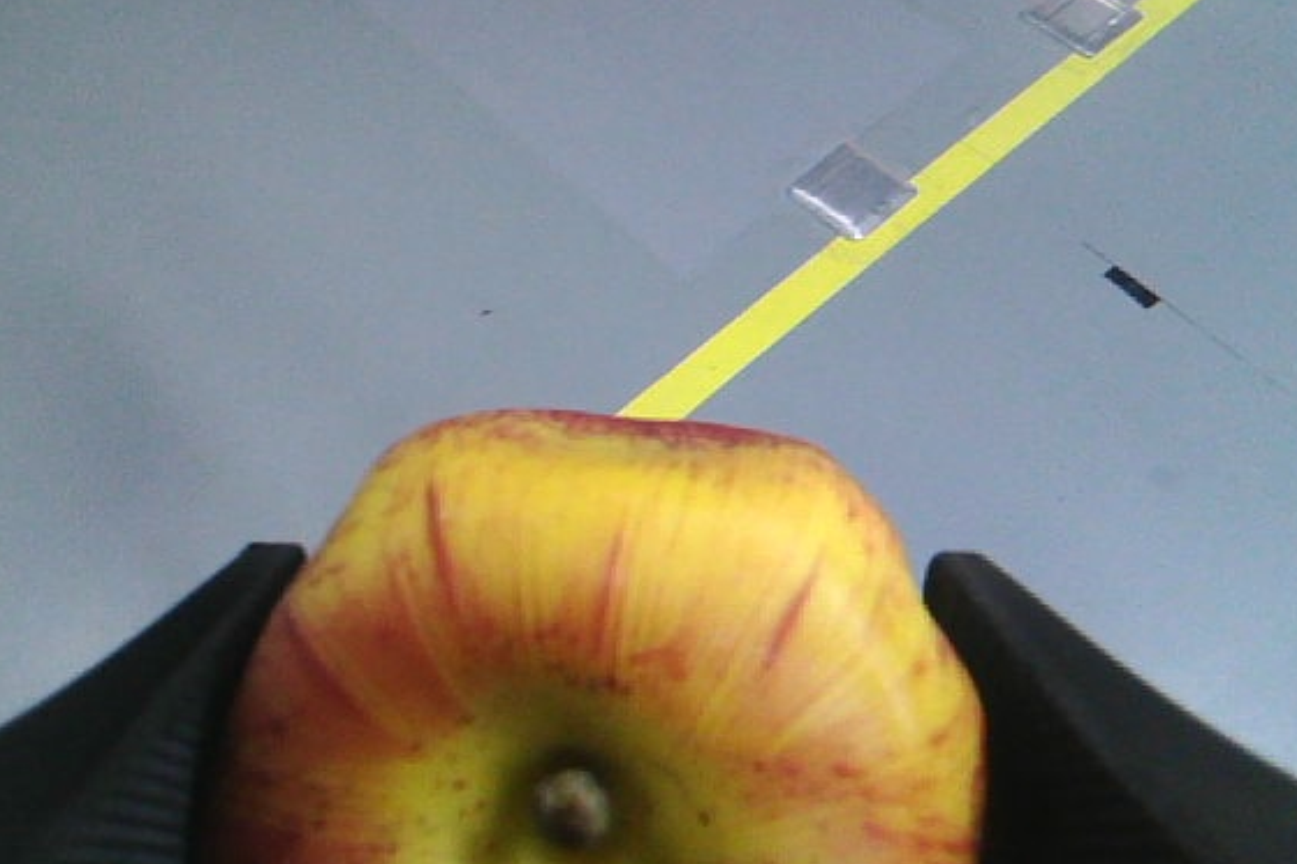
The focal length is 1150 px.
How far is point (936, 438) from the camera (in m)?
1.249
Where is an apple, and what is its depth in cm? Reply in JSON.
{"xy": [601, 677], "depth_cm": 9.0}
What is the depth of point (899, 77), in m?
1.544
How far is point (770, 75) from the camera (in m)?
1.561
